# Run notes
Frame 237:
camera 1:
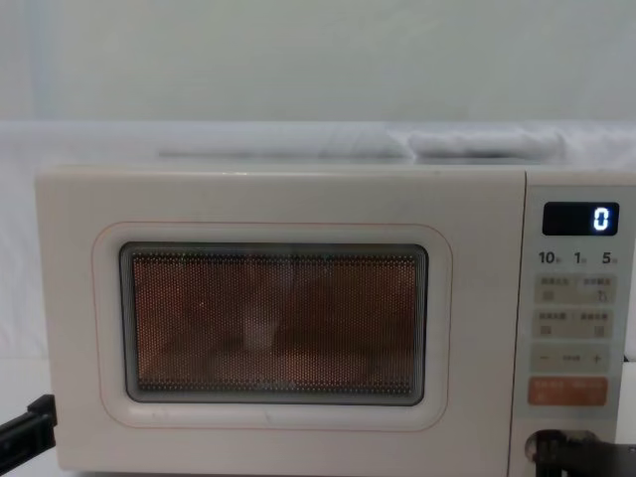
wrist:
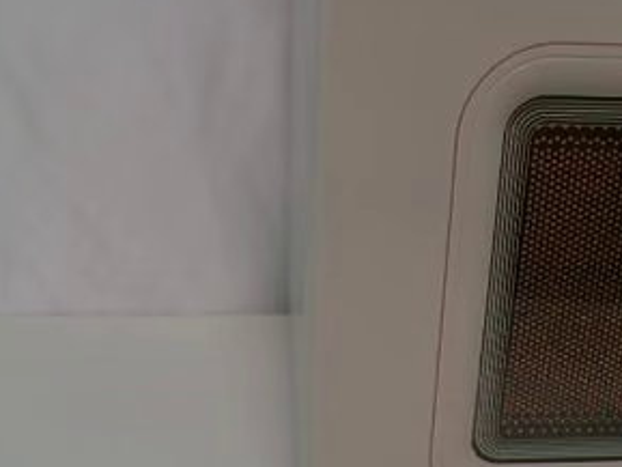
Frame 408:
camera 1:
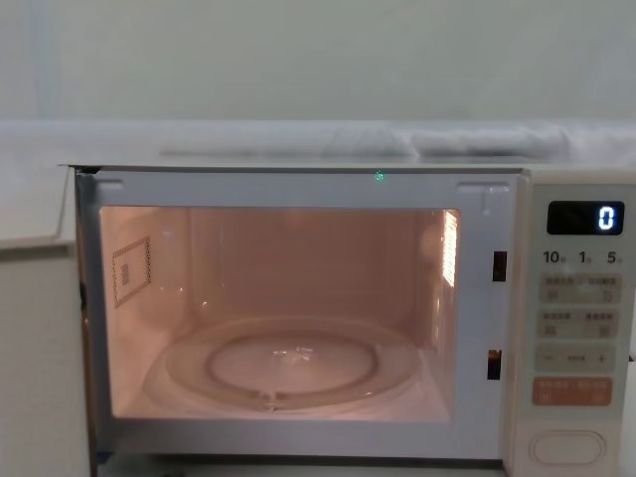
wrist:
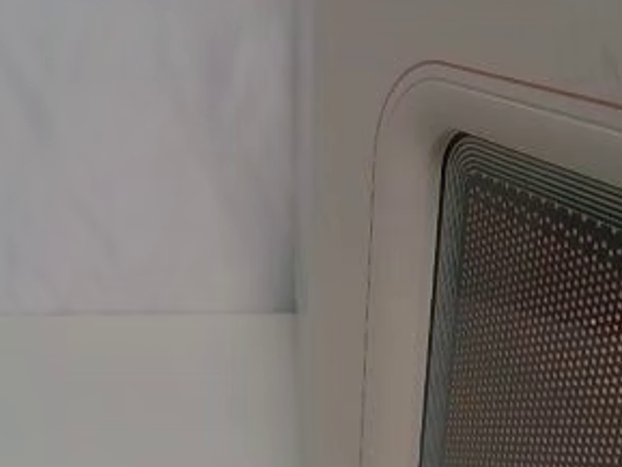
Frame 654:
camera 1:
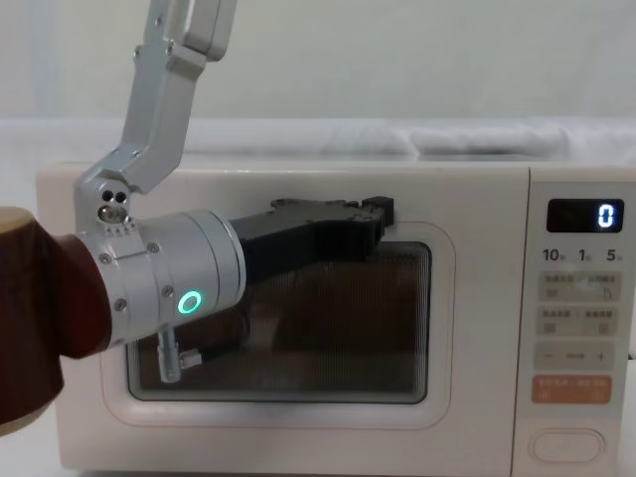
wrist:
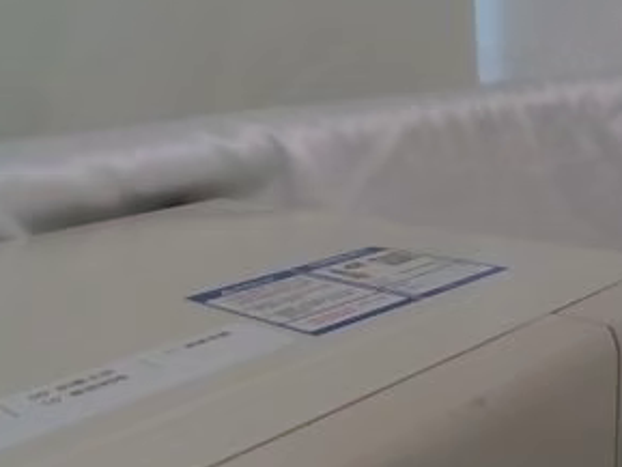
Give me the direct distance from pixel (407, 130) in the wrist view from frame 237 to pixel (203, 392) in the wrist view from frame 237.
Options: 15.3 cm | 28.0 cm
28.0 cm
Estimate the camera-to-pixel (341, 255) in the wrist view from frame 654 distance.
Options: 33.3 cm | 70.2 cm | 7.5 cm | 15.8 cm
33.3 cm
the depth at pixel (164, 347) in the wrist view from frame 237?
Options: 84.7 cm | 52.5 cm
52.5 cm
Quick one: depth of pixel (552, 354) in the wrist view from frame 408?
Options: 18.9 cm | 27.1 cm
18.9 cm
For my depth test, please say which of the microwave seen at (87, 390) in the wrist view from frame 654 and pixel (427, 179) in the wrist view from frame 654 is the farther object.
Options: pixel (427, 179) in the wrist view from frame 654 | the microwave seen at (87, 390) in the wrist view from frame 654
pixel (427, 179) in the wrist view from frame 654
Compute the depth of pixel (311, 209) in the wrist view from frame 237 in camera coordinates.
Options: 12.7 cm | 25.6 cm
25.6 cm
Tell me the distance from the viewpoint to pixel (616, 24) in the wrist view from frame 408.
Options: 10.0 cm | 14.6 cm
14.6 cm
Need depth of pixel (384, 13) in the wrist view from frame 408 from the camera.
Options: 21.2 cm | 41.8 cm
21.2 cm
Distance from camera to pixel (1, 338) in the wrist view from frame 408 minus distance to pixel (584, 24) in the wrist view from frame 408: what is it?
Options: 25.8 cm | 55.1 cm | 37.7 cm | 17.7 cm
37.7 cm
